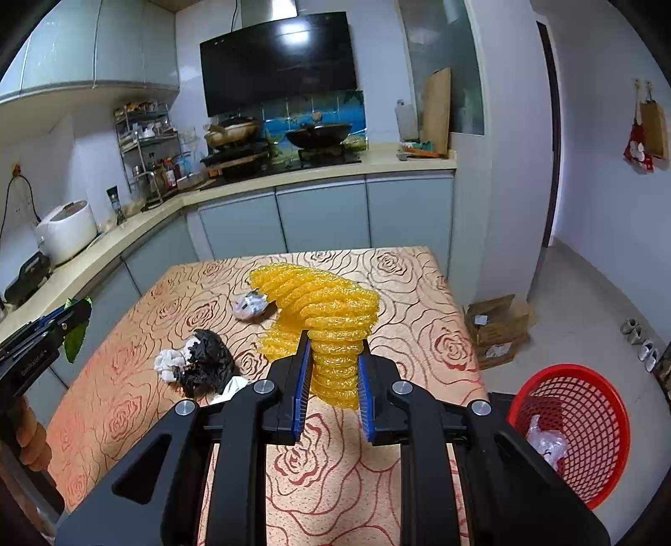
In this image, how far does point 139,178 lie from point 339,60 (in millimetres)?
1236

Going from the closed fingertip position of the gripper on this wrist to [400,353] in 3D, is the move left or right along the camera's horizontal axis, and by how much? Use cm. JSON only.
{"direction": "right", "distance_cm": 8.2}

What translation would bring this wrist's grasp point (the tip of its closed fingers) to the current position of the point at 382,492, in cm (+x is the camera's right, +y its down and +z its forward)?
(4.2, 15.1, 3.3)

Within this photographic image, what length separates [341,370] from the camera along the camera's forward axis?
4.10 inches

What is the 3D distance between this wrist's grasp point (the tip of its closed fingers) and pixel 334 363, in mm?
26

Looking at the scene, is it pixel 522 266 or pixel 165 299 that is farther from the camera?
pixel 522 266

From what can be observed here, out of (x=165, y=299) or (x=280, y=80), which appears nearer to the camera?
(x=165, y=299)

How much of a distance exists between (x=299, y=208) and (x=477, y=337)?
870 mm

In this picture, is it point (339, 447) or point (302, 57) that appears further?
point (302, 57)

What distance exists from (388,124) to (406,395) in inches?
62.18

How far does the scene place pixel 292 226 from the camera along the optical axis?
1.06m

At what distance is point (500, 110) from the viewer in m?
0.56

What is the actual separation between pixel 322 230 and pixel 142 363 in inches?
34.16

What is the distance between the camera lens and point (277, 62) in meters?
1.01

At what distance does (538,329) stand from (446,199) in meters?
0.87

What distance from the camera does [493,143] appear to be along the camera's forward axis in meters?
0.63

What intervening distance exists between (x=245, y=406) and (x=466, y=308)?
110.5cm

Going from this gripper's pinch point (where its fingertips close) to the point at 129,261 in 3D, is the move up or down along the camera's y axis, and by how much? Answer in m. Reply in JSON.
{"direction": "up", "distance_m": 0.082}

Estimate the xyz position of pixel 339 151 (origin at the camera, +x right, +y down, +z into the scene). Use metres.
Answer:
(0.032, -0.610, 1.166)

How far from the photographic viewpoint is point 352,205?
1.02 metres

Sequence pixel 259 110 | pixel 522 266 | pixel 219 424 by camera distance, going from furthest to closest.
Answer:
pixel 259 110 > pixel 522 266 > pixel 219 424

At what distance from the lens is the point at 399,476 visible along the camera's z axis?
0.17 meters

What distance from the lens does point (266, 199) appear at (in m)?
1.00

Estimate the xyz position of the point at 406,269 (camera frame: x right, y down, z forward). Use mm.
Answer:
(133, -11, 459)

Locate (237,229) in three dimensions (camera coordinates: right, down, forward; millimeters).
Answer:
(-416, -200, 1063)

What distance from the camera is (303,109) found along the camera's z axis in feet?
4.15

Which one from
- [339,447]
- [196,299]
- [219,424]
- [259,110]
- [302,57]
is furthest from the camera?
[259,110]
